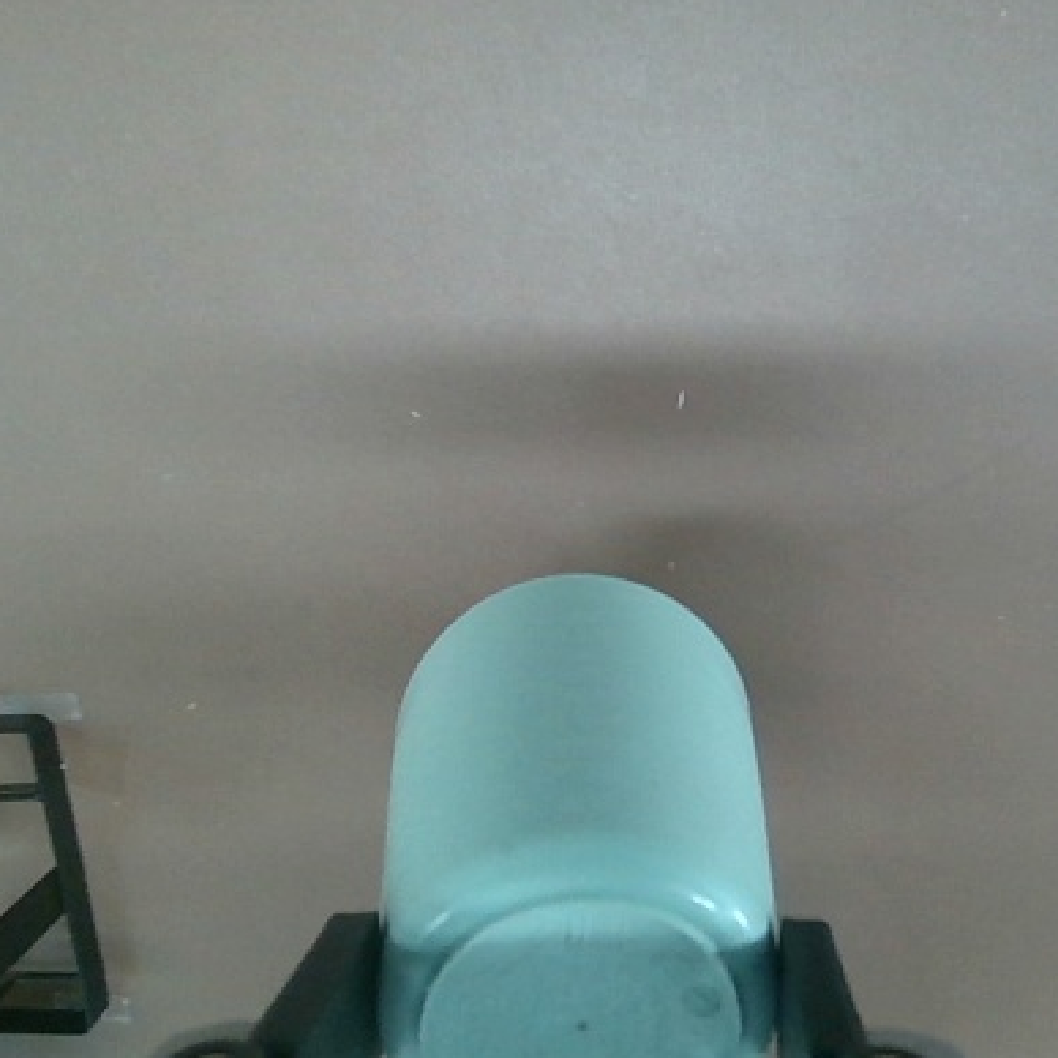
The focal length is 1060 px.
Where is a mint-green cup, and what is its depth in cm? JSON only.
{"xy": [579, 909], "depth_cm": 14.0}
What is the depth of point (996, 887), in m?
0.401
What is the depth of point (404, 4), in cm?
31.6
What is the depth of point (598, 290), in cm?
34.0
